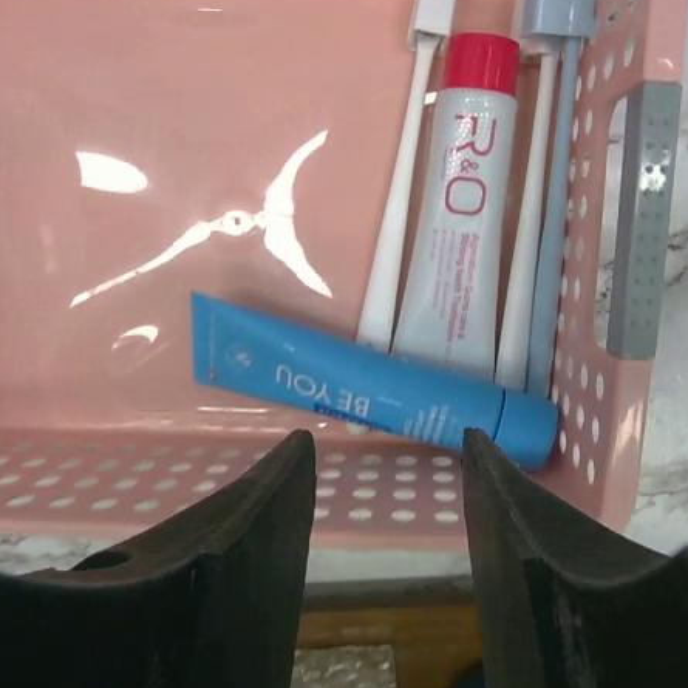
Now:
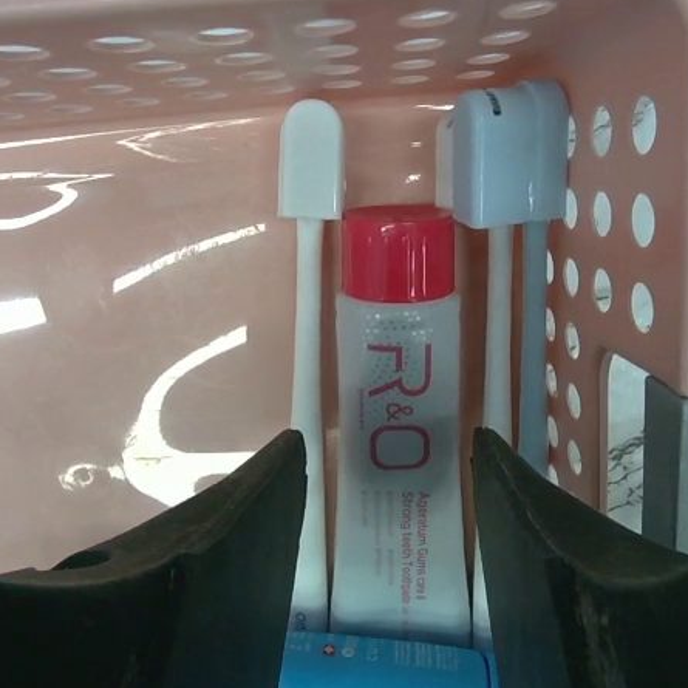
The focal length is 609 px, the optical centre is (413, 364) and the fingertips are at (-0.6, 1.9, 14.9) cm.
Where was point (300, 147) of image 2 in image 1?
out of view
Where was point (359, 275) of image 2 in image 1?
[456, 71]
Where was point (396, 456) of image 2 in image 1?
[462, 203]
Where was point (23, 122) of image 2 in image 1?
out of view
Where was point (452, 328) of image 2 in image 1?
[510, 114]
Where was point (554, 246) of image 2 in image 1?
[582, 68]
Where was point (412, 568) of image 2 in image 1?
[459, 302]
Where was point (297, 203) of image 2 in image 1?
[425, 20]
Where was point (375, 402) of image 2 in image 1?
[454, 157]
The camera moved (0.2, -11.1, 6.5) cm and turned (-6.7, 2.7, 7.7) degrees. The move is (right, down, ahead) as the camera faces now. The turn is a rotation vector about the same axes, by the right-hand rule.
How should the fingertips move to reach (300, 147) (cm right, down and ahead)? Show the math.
Same point in image 1: out of view, so can't triangulate
Depth ≈ 13.1 cm
Right of the camera = (x - centre x) · depth / focal length = (300 - 413) · 13.1 / 609 = -2.4 cm
Down from the camera = (y - centre y) · depth / focal length = (147 - 364) · 13.1 / 609 = -4.7 cm
Offset = (right, down, depth) - fingertips = (-2.4, -4.7, 13.1) - (-0.6, 1.9, 14.9) = (-1.8, -6.6, -1.8) cm
Would the fingertips close on that exact spot? no
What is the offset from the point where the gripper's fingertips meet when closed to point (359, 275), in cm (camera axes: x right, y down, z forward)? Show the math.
Same point in image 1: (456, 71)
Lens distortion: small
With the camera's turn undone = (456, 71) rotated by (6.7, -2.7, -7.7) degrees = (382, -23)
Disparity in y = -23 - 275 = -298 px
Pixels from centre = -23 - 364 = -387 px
Depth = (focal length · move down - pixels from centre · move ahead) / disparity = (609 · (-11.1) - (-387) · 6.5) / (-298) = (-6759.9 - (-2515.5)) / (-298) = -4244.4 / (-298) = 14.2 cm
Right of the camera = (x - centre x) · depth / focal length = (359 - 413) · 14.2 / 609 = -1.3 cm
Down from the camera = (y - centre y) · depth / focal length = (275 - 364) · 14.2 / 609 = -2.1 cm
Offset = (right, down, depth) - fingertips = (-1.3, -2.1, 14.2) - (-0.6, 1.9, 14.9) = (-0.7, -4.0, -0.7) cm
Would the fingertips close on that exact spot? no
